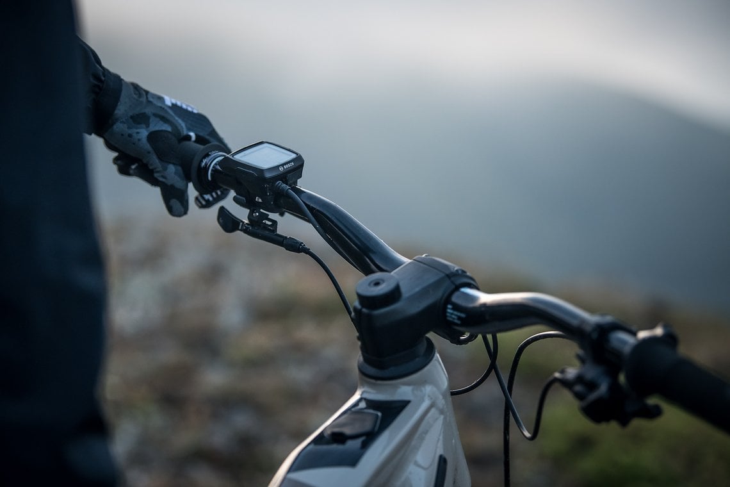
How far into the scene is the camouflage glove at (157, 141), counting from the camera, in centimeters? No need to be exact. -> 104 cm
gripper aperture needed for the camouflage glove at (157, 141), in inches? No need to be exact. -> 4 in
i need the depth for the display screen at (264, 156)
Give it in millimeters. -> 967 mm
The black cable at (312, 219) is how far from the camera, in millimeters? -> 929 mm
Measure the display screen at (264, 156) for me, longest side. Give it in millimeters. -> 61 mm
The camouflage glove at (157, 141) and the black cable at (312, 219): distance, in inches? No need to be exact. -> 8 in
